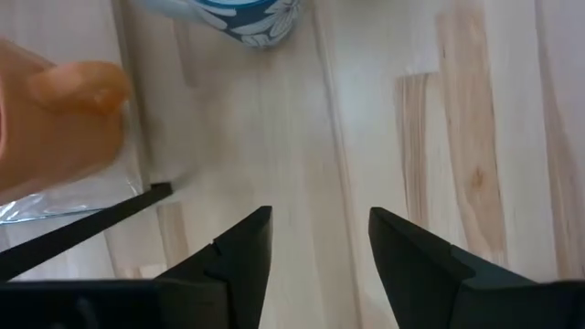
[request] Compare the depth of the point at (99, 89) and the point at (159, 249); which is closer to the camera?
[reply] Closer: the point at (99, 89)
[request] Where along the depth axis is the point at (16, 226), counting from the camera, in centimeters?
[reply] Depth: 25.8 cm.
[request] How far is the point at (545, 33) from where the picture was taken, in centimeters?
[reply] Somewhere near 25.3 cm.
[request] what depth is the point at (165, 15) at
Report lengths in centimeters.
[reply] Somewhere near 24.6 cm.
[request] Estimate, in the real 3D scene, the distance from the point at (165, 15) to the point at (159, 249). Report lengths in centimeters.
[reply] I get 20.3 cm.
[request] Estimate how far the point at (124, 166) lies from the point at (16, 226) in the physical scene. Report lengths in centimeters.
[reply] approx 14.2 cm
[request] Which is further off, the point at (471, 19) or the point at (124, 166)?
[reply] The point at (471, 19) is farther.
